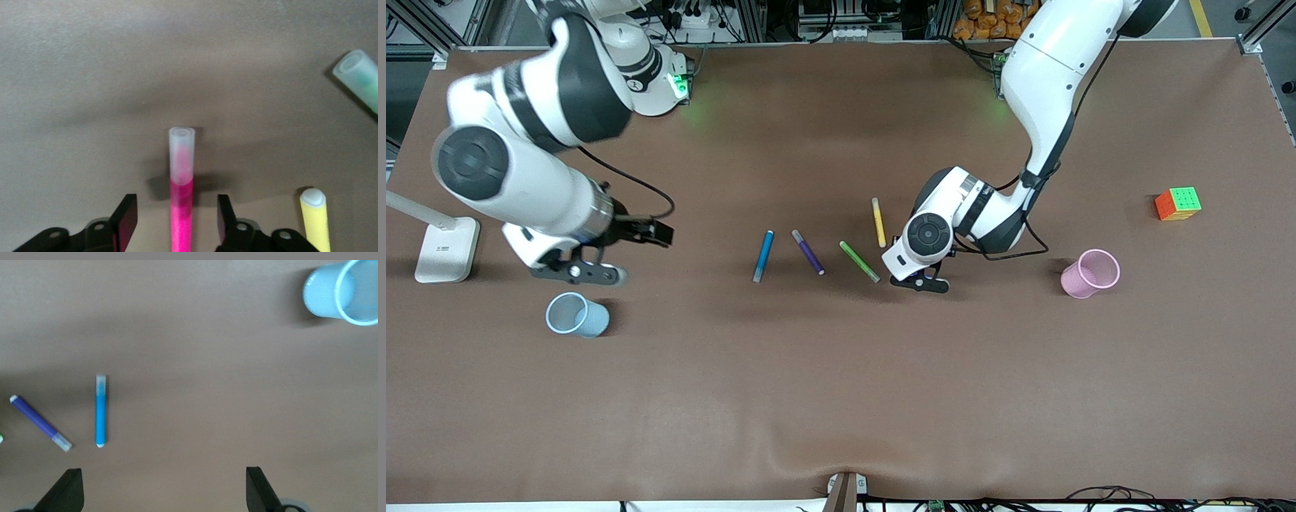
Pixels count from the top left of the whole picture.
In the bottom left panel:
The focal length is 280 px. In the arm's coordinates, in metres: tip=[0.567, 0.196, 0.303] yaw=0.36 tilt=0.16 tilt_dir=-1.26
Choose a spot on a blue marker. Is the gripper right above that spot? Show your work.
Blue marker: at (100, 411)
Where the gripper would land: (176, 356)
Gap right in the picture ≈ -0.131 m
Gap up in the picture ≈ -0.094 m
Picture right, in the arm's axes = (cos(yaw), sin(yaw)) = (cos(0.36), sin(0.36)) = (0.936, 0.352)
Picture up, in the arm's axes = (-sin(yaw), cos(yaw)) = (-0.352, 0.936)
Move = gap right · picture right + gap up · picture up = -0.131 · (0.936, 0.352) + (-0.094) · (-0.352, 0.936) = (-0.090, -0.134) m
Goal = tip + move = (0.567, 0.196) + (-0.090, -0.134) = (0.477, 0.062) m
Length of the move = √((-0.090)² + (-0.134)²) = 0.161 m
Lined up (within 0.02 m)? 0.161 ≥ 0.02, so no
